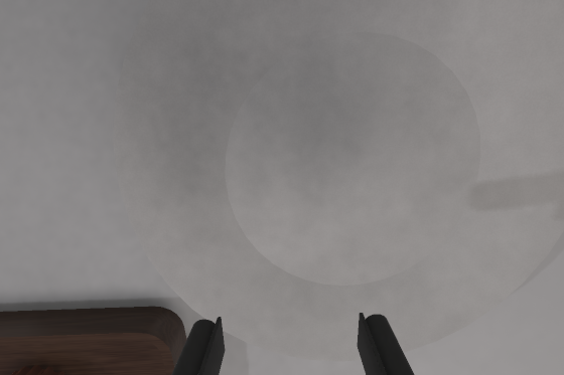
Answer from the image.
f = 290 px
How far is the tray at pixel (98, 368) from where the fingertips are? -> 200 millimeters
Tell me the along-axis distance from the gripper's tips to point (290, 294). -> 76 millimeters
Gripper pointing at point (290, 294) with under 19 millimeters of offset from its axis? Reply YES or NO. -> NO
